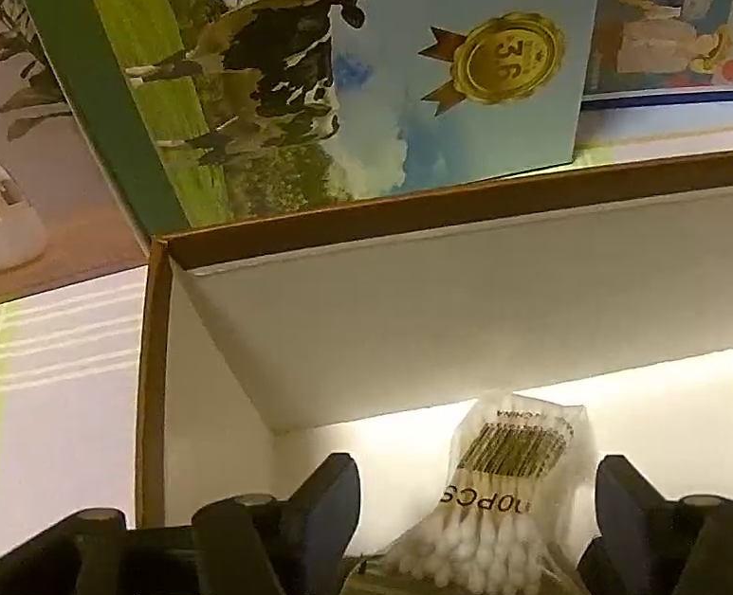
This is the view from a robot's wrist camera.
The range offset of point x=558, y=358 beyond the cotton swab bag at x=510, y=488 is 35 mm.
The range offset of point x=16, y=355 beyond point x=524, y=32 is 48 mm.
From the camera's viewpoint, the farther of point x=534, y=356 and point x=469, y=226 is point x=534, y=356.
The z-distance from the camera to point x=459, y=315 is 209 mm.
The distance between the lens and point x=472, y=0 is 238 mm.
